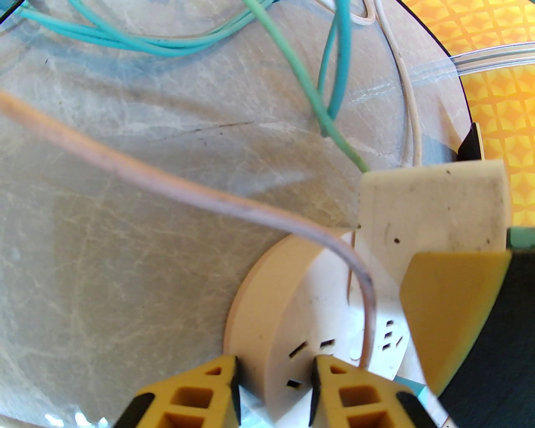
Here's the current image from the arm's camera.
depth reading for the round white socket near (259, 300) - 0.09 m
